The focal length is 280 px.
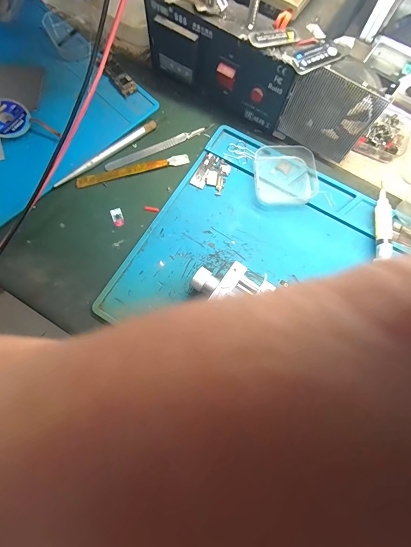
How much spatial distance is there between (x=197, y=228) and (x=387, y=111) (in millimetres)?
265

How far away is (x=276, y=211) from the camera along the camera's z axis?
0.296 m

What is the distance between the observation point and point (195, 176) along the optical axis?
302mm

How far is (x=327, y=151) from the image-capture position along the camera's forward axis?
30.5cm

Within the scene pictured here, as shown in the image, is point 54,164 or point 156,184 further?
point 156,184

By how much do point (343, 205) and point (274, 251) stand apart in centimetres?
9.2

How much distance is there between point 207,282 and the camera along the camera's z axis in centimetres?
24.6

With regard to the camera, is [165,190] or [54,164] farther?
[165,190]

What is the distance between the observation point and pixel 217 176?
0.989 ft

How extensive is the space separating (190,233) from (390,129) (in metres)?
0.250

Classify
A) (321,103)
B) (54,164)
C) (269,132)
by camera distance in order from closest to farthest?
(54,164) < (321,103) < (269,132)

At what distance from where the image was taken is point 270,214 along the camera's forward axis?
0.295m

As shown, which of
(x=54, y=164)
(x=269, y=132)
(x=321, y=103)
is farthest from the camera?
(x=269, y=132)

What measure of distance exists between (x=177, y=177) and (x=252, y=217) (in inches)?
3.59

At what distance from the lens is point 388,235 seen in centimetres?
27.6

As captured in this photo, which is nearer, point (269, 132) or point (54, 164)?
point (54, 164)

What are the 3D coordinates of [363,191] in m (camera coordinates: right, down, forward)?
(0.174, -0.091, 0.311)

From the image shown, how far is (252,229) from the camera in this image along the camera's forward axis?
0.290m

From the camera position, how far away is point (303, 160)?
306 millimetres

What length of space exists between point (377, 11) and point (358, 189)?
0.880 feet

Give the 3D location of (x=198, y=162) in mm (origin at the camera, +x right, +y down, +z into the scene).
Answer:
(-8, -121, 306)

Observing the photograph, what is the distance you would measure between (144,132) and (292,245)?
20.3 cm

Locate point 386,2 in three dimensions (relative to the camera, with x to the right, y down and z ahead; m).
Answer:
(0.238, -0.357, 0.370)
